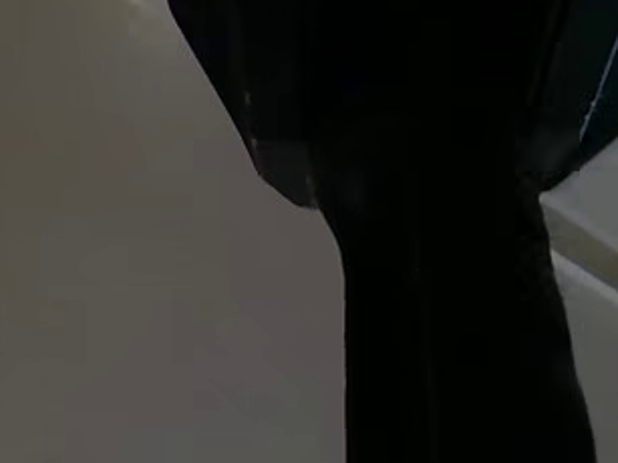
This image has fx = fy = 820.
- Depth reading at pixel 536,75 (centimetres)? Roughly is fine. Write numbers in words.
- seven centimetres
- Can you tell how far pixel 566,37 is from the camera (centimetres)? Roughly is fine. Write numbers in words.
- seven centimetres
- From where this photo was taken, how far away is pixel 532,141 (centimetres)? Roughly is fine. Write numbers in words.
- eight centimetres
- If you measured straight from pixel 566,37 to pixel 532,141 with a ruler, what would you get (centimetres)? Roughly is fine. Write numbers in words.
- one centimetre
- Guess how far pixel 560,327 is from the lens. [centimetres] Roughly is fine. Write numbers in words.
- six centimetres
